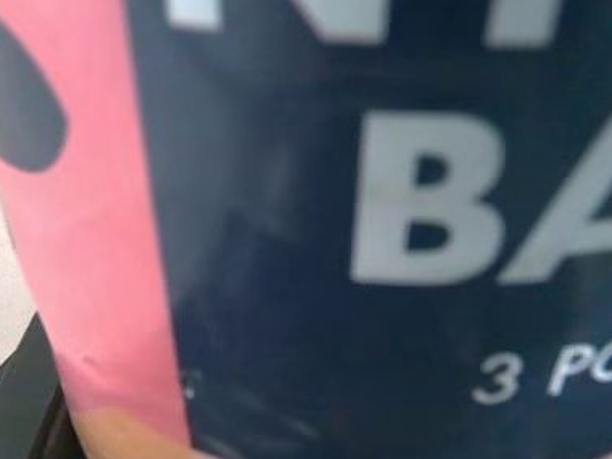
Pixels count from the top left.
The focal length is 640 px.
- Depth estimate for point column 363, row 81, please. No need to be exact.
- 4 cm
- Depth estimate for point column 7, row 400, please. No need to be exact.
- 6 cm
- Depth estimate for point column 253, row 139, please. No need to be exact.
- 4 cm
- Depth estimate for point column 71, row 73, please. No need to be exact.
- 4 cm
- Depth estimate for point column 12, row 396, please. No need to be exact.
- 6 cm
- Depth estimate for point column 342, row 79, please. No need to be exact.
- 4 cm
